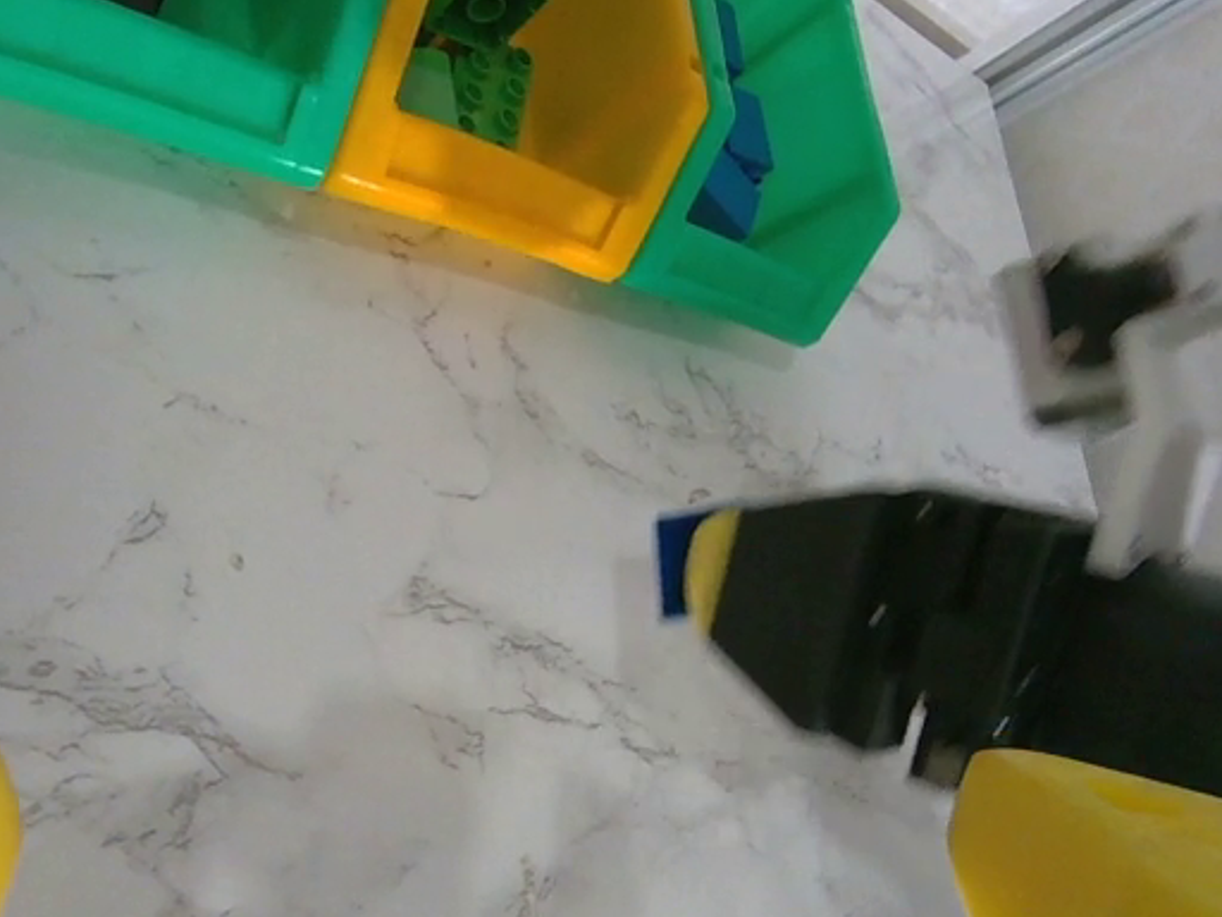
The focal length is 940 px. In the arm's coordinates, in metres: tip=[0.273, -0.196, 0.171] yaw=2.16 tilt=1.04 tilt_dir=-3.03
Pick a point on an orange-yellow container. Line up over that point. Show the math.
Orange-yellow container: pixel (616, 94)
Spot straight below the gripper: (66, 818)
Gap right in the picture ≈ 0.139 m
Gap up in the picture ≈ 0.252 m
Picture right, in the arm's axes = (cos(yaw), sin(yaw)) = (cos(2.16), sin(2.16)) = (-0.556, 0.831)
Picture up, in the arm's axes = (-sin(yaw), cos(yaw)) = (-0.831, -0.556)
Move = gap right · picture right + gap up · picture up = 0.139 · (-0.556, 0.831) + 0.252 · (-0.831, -0.556) = (-0.287, -0.025) m
New position = tip + move = (0.273, -0.196) + (-0.287, -0.025) = (-0.014, -0.221) m
Length of the move = √((-0.287)² + (-0.025)²) = 0.288 m
Lined up before moving (within 0.02 m)? 0.288 ≥ 0.02, so no
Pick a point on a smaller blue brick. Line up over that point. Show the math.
Smaller blue brick: pixel (755, 130)
Spot straight below the gripper: (66, 818)
Gap right in the picture ≈ 0.241 m
Gap up in the picture ≈ 0.302 m
Picture right, in the arm's axes = (cos(yaw), sin(yaw)) = (cos(2.16), sin(2.16)) = (-0.556, 0.831)
Picture up, in the arm's axes = (-sin(yaw), cos(yaw)) = (-0.831, -0.556)
Move = gap right · picture right + gap up · picture up = 0.241 · (-0.556, 0.831) + 0.302 · (-0.831, -0.556) = (-0.385, 0.032) m
New position = tip + move = (0.273, -0.196) + (-0.385, 0.032) = (-0.112, -0.164) m
Length of the move = √((-0.385)² + 0.032²) = 0.386 m
Lined up before moving (within 0.02 m)? 0.386 ≥ 0.02, so no
